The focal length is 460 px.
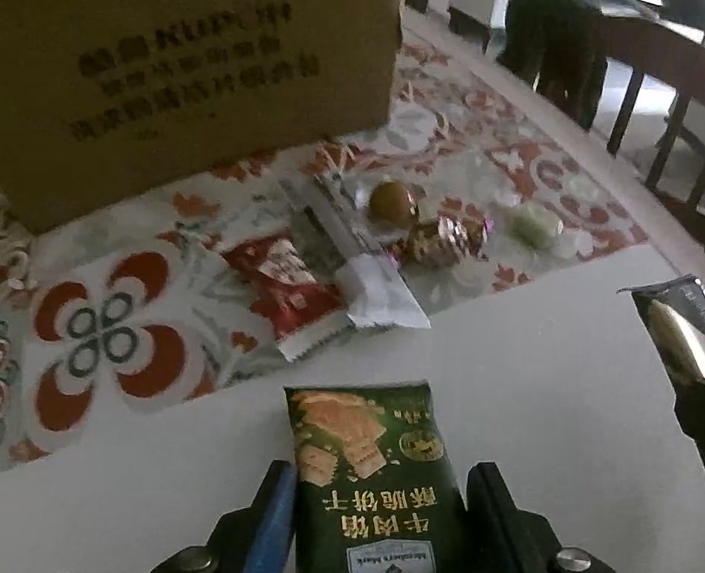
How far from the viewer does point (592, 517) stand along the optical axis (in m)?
0.14

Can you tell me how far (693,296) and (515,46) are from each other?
39.3cm

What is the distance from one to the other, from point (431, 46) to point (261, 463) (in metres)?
0.38

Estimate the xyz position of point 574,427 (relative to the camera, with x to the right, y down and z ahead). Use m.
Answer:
(0.087, 0.053, 0.160)

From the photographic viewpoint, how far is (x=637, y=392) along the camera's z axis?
169 millimetres

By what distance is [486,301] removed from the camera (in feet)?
0.65

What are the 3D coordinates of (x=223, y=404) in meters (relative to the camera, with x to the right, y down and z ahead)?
(-0.049, 0.044, 0.166)

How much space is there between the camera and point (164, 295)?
0.20 metres

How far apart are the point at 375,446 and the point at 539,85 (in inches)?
17.98

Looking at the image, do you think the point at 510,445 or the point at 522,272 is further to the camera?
the point at 522,272

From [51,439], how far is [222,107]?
0.18 m

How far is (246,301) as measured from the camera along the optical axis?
197 millimetres

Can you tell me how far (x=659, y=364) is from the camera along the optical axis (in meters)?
0.18

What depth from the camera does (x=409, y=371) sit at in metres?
0.17

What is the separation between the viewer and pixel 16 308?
19.7 cm

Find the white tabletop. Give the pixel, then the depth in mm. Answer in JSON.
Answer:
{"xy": [538, 372], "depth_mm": 175}

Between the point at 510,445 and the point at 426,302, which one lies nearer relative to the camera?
the point at 510,445

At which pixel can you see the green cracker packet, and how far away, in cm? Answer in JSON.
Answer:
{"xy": [369, 485], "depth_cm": 10.8}

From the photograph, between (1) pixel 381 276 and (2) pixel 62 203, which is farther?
(2) pixel 62 203
